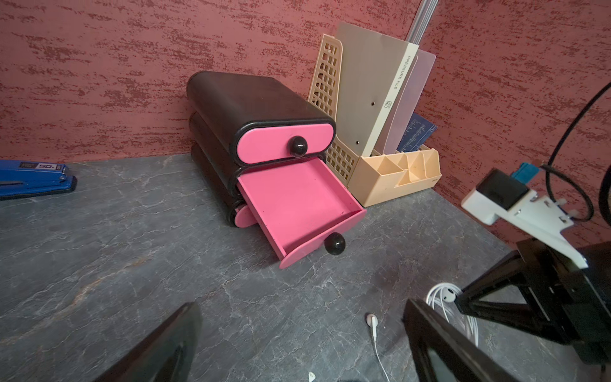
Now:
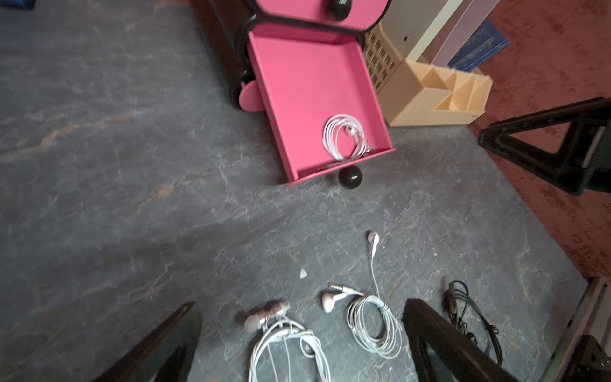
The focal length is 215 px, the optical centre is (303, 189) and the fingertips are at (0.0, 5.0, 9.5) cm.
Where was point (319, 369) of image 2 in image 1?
out of view
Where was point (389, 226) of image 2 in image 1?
[385, 303]
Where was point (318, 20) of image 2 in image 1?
[286, 156]
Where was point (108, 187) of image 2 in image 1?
[129, 328]
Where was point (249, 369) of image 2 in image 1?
out of view
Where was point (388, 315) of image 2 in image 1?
out of view
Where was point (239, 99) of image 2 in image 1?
[234, 220]
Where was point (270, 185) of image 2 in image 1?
[268, 290]
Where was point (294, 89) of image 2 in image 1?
[277, 203]
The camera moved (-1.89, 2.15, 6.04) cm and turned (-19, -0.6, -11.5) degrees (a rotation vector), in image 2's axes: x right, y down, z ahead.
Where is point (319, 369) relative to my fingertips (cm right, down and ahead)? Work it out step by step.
Same point in image 1: out of view, so can't triangulate
Estimated depth ≈ 19.5 cm
Right of the camera ≈ 1.5 cm
Down from the camera ≈ 15.4 cm
From the fingertips = (right, down, depth) - fingertips = (1.5, 15.4, 19.5) - (0.0, 5.0, 9.5) = (1.5, 10.4, 10.0) cm
Would closing now pinch that exact spot? no
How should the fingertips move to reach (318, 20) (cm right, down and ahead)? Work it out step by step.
Same point in image 1: (286, 156)
Lens distortion: small, but non-square pixels can throw off triangulation
Estimated depth ≈ 23.9 cm
Right of the camera ≈ 1.7 cm
Down from the camera ≈ -17.6 cm
From the fingertips = (right, down, depth) - fingertips = (1.7, -17.6, 23.9) - (0.0, 5.0, 9.5) = (1.7, -22.6, 14.4) cm
Would closing now pinch that exact spot? no
